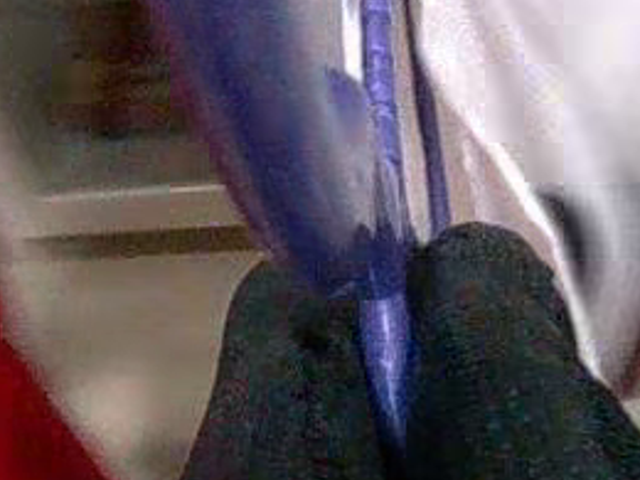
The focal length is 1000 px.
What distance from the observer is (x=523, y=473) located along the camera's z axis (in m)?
0.061

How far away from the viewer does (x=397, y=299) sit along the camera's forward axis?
7.8cm

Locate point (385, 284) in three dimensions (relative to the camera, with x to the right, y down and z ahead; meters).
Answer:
(0.005, 0.003, 0.075)

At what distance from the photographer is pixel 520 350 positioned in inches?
2.74

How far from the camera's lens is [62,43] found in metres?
0.904

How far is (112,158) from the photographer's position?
0.987 metres

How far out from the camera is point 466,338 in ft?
0.233

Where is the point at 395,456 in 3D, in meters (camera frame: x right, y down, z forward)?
(0.005, 0.016, 0.072)

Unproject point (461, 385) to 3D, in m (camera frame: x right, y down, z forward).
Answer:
(0.010, 0.010, 0.067)

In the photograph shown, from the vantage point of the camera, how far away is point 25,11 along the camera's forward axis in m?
0.878

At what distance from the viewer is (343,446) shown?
69mm

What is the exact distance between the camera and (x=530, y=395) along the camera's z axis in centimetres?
6.5
